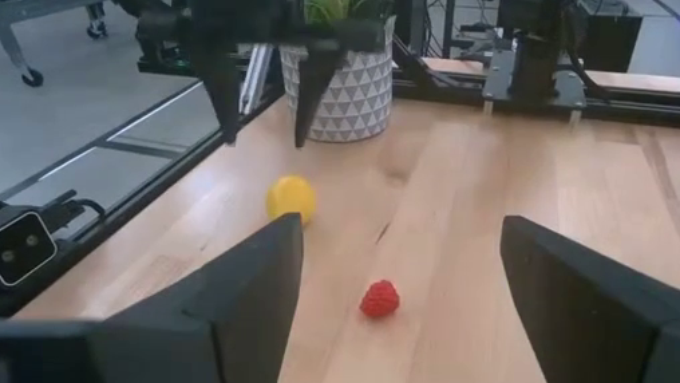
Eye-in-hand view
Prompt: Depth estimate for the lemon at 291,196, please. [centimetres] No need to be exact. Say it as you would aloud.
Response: Thirty-six centimetres

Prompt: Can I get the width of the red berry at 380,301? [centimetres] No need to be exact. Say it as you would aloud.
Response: Three centimetres

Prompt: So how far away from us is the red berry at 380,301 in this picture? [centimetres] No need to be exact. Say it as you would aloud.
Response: Thirty centimetres

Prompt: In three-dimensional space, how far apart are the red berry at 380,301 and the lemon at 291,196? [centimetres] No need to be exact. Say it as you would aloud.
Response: Twelve centimetres

